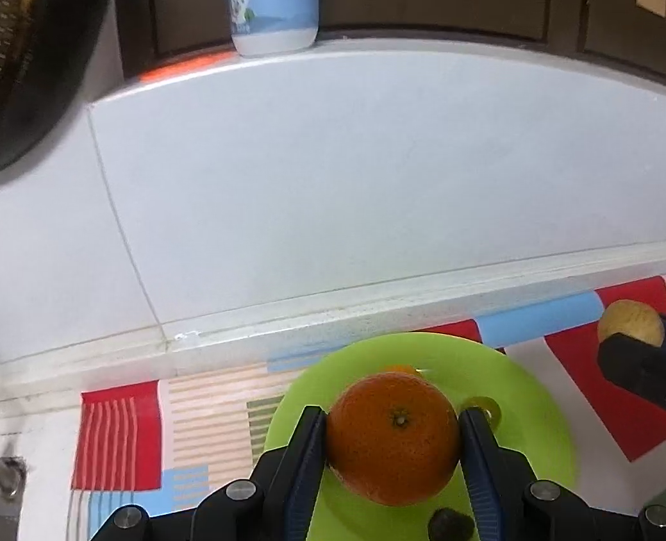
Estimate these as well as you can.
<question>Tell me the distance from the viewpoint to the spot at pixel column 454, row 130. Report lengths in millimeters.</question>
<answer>Roughly 254 mm.</answer>
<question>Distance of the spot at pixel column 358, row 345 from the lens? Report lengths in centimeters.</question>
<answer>Maybe 31.0 cm.</answer>
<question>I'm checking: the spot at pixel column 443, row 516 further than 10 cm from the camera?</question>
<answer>Yes</answer>
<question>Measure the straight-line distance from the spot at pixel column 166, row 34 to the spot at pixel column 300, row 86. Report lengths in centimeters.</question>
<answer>I'd say 12.4 cm.</answer>
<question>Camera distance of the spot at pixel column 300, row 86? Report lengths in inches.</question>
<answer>I'd estimate 8.8 in.</answer>
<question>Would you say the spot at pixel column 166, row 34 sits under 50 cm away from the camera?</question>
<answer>Yes</answer>
